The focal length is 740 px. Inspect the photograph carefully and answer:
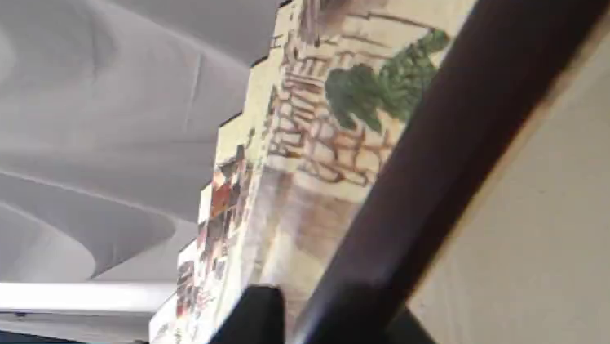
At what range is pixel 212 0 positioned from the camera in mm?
1587

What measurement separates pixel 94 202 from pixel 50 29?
850 millimetres

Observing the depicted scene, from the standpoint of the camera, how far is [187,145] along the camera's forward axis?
83.66 inches

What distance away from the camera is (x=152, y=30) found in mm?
1680

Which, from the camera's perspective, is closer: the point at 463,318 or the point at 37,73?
the point at 463,318

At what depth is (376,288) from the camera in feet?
0.312

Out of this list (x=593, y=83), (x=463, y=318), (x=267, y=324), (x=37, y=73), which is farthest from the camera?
(x=37, y=73)

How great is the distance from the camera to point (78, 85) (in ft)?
6.115

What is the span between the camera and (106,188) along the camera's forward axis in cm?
234.1

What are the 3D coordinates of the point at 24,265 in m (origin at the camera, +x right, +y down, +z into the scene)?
(-1.027, 0.343, 2.735)

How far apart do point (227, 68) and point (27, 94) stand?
0.528 metres

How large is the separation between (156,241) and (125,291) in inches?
82.71

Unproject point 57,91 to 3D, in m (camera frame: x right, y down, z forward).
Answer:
(-0.625, -0.204, 1.883)

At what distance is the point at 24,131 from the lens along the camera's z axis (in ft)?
6.718

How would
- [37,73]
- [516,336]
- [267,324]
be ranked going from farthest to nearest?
[37,73] > [516,336] > [267,324]

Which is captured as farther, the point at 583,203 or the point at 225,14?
the point at 225,14

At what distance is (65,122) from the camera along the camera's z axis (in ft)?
6.609

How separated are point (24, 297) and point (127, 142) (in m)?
1.548

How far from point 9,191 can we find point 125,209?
0.356 meters

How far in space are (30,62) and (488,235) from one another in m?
1.595

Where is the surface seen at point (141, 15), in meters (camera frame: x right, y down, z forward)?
(-0.360, -0.345, 1.634)

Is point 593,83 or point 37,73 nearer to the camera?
point 593,83

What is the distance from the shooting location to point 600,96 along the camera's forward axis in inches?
12.40
